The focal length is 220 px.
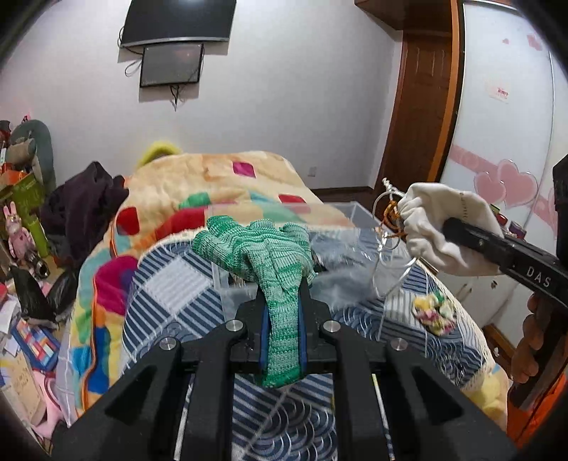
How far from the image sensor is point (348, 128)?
183.4 cm

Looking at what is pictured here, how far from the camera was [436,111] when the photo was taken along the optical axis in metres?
1.39

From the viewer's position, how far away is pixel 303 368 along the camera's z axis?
63 mm

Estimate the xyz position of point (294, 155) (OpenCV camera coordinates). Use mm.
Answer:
(83, -625, 1761)

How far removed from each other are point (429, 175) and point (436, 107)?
0.93 metres

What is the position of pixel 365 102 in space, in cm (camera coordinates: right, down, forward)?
(77.9, -122.6, 174.2)

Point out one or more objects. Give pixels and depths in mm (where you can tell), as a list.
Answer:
- bed [170, 287]: 243 mm
- green knitted glove [269, 255]: 108 mm
- wire ring [390, 244]
- floral scrunchie [432, 312]: 238 mm

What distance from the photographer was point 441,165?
3.358 ft

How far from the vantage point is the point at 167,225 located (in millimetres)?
449

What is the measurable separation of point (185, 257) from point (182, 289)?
0.06 metres

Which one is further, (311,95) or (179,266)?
(311,95)

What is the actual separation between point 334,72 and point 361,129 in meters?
0.66

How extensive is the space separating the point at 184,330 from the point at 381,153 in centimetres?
241.4

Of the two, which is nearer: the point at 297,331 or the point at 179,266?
the point at 297,331

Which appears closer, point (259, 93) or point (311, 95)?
point (259, 93)

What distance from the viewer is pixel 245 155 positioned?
85.6 cm

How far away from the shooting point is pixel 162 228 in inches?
17.83

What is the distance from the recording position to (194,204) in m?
0.56
